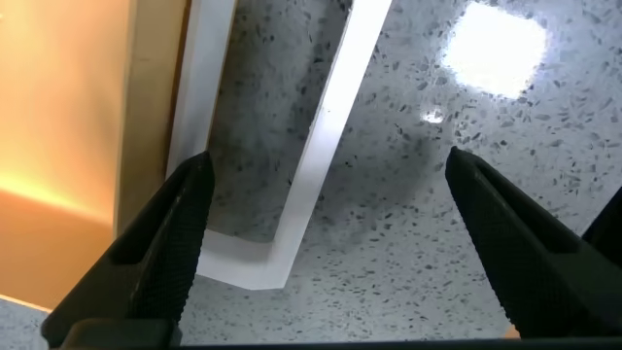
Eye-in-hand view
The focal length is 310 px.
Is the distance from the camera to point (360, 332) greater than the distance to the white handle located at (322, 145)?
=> Yes
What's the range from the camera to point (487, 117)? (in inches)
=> Maybe 5.3 inches.
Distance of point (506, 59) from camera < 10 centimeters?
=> No
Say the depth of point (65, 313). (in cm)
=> Estimated at 6.2 centimeters.
